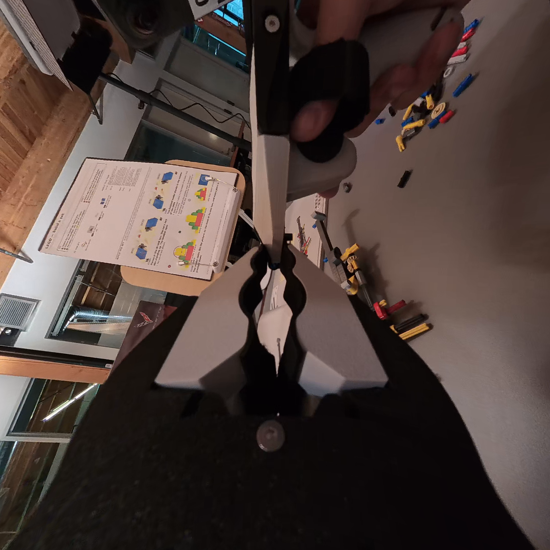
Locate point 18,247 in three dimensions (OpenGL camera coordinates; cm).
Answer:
(-341.0, 37.1, -306.4)

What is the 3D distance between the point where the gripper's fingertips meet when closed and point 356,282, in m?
0.117

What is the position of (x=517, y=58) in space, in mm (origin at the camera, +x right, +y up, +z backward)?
(173, 155, -165)

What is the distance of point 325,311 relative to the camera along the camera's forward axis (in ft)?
0.291

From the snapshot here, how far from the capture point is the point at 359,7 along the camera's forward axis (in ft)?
0.315

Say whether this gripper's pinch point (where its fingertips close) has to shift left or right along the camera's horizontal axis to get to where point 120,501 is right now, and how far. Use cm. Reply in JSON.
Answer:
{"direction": "left", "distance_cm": 2.7}

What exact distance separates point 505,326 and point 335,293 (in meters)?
0.114

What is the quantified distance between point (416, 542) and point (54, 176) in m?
4.828

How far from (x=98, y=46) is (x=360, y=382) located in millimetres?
1068

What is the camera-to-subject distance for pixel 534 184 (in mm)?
136

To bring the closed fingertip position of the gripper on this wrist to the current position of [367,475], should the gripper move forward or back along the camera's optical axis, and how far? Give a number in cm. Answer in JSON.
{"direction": "back", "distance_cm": 10.9}

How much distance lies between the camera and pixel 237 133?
4.366 m

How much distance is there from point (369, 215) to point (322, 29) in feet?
0.646

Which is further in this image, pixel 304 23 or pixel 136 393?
pixel 304 23

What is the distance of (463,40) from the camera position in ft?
0.688

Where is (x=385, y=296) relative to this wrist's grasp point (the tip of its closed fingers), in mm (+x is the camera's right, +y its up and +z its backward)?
(105, -35, -66)

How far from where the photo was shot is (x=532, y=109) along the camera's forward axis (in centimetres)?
14.7

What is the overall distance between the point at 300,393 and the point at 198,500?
0.464 ft

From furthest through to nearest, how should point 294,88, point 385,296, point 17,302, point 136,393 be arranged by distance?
point 17,302
point 385,296
point 294,88
point 136,393

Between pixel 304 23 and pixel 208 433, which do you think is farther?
pixel 304 23

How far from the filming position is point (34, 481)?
3.019 meters

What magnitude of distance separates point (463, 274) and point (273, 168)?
0.149 metres

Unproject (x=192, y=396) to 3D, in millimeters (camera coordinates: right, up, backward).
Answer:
(-22, -32, -61)

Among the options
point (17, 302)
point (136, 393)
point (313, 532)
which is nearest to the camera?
point (313, 532)

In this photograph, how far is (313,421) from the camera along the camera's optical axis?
0.172 feet

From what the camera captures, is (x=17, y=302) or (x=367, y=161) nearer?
(x=367, y=161)

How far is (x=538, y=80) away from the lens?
0.148m
